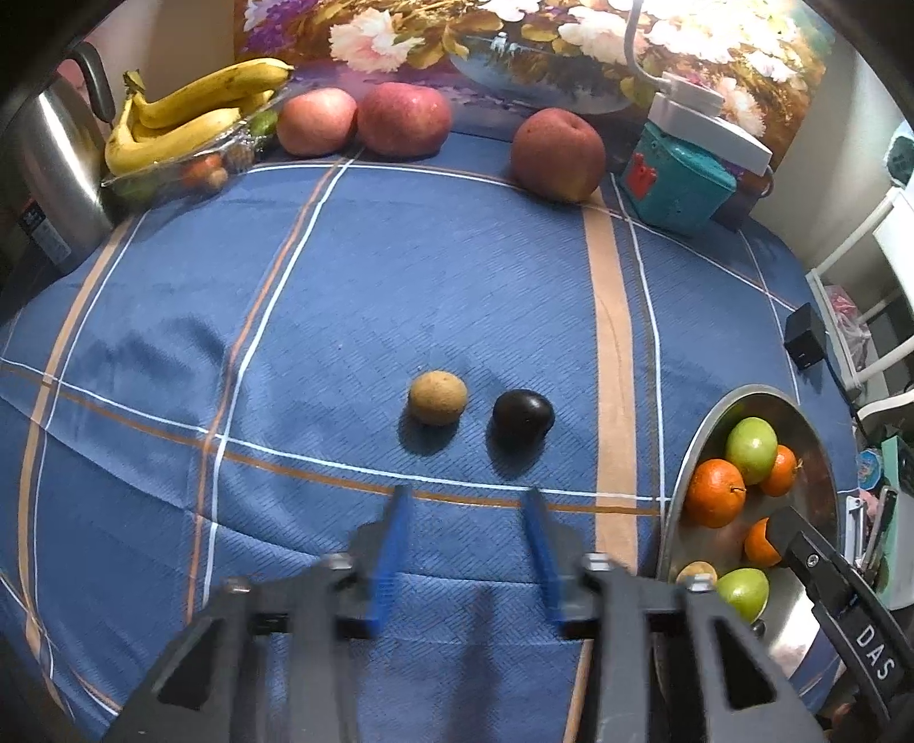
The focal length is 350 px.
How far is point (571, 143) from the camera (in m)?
0.188
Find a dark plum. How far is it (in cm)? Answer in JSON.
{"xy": [523, 413], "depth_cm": 15.3}
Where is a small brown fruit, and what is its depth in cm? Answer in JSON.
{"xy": [437, 398], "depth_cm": 15.1}
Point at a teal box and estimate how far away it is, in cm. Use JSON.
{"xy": [677, 186], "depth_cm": 20.7}
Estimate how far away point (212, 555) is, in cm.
12.8
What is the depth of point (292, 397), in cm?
16.1
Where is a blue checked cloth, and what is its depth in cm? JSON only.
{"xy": [372, 298], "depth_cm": 18.5}
